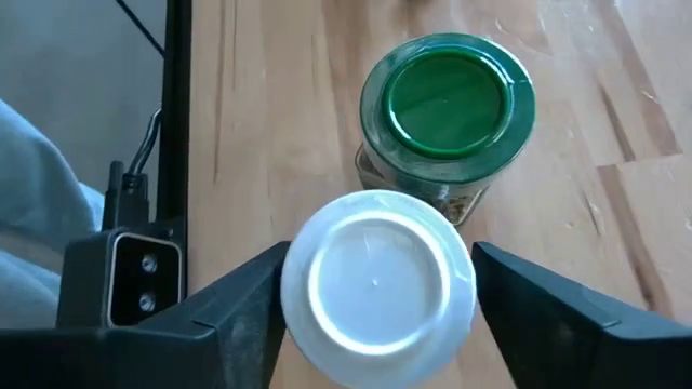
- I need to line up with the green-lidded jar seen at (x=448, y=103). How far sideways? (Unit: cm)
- 1.4cm to the right, more or less.
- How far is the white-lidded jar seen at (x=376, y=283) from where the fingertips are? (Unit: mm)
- Around 30mm, I'd say.
